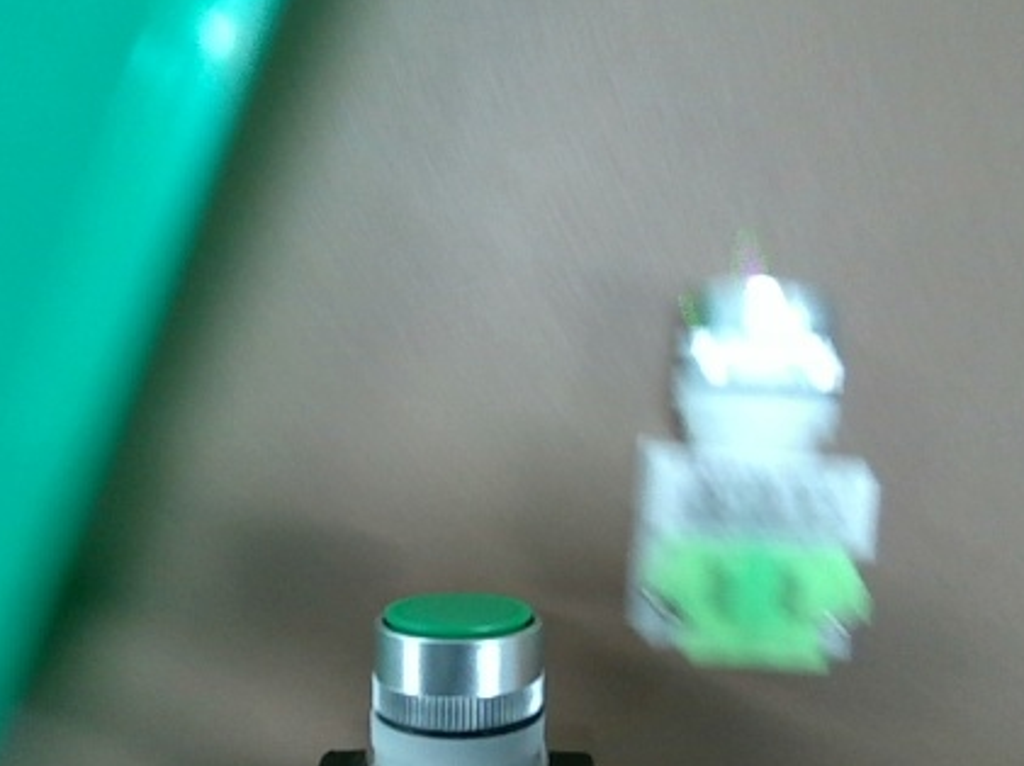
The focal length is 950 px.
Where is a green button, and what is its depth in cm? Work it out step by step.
Position in the image: (448, 614)
Edges: (383, 616), (533, 616)
Size in the image = 533 - 383 = 150 px
Actual size ~ 2.4 cm
Depth = focal length * actual size / size in the image = 950 * 2.4 / 150 = 15.2 cm
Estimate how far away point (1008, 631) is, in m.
0.184
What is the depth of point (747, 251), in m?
0.179
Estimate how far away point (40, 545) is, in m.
0.159
